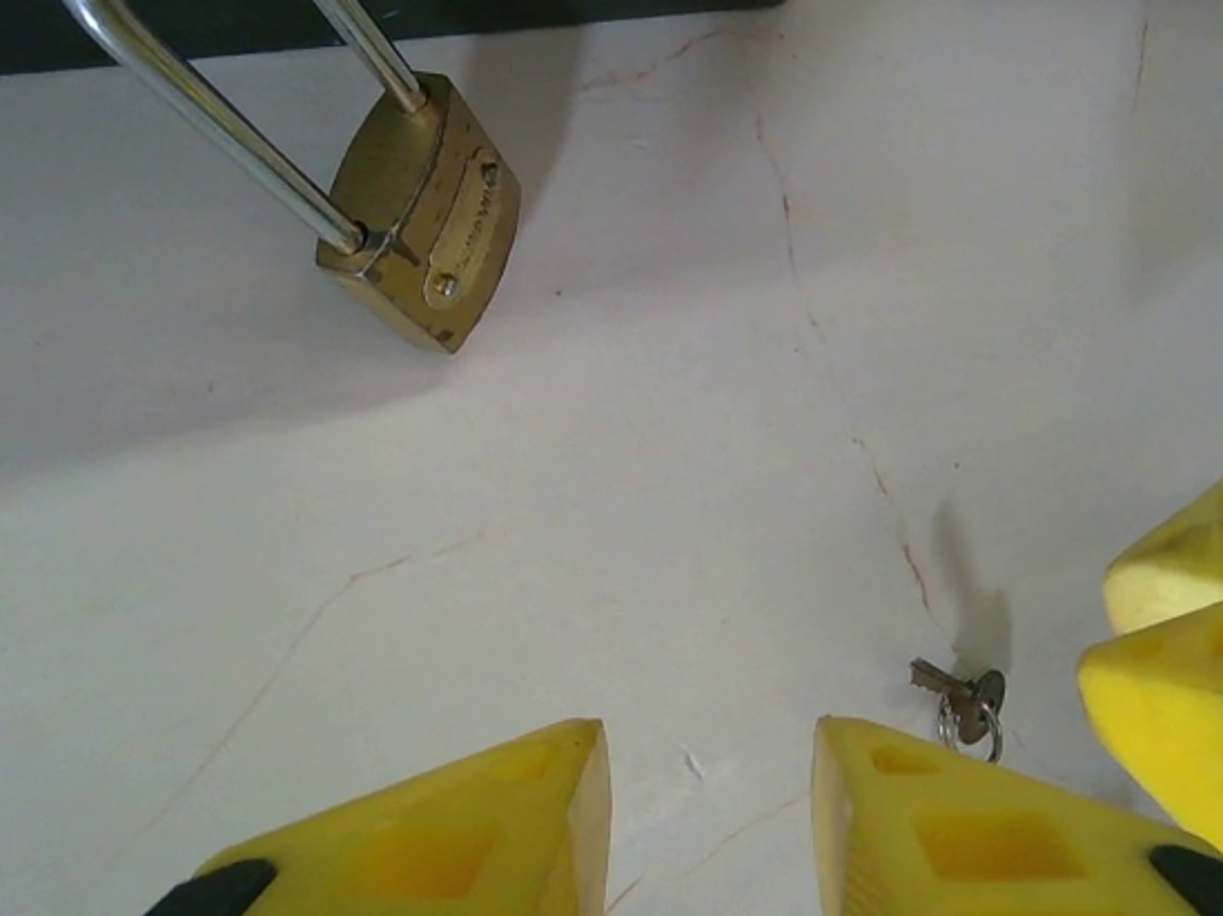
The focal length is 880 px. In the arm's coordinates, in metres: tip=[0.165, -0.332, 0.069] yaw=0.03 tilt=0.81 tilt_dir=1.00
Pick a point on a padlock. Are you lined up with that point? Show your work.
Padlock: pixel (428, 217)
Where the gripper would land if lowered vertically: (550, 708)
Gap right in the image ≈ -0.027 m
Gap up in the image ≈ 0.065 m
Image right, in the arm's axes = (cos(yaw), sin(yaw)) = (cos(0.03), sin(0.03)) = (1.000, 0.030)
Image up, in the arm's axes = (-sin(yaw), cos(yaw)) = (-0.030, 1.000)
Move = gap right × image right + gap up × image up = -0.027 × (1.000, 0.030) + 0.065 × (-0.030, 1.000) = (-0.029, 0.064) m
New position = tip + move = (0.165, -0.332) + (-0.029, 0.064) = (0.136, -0.268) m
Length of the move = √((-0.029)² + 0.064²) = 0.070 m
Lined up (within 0.02 m)? 0.070 ≥ 0.02, so no
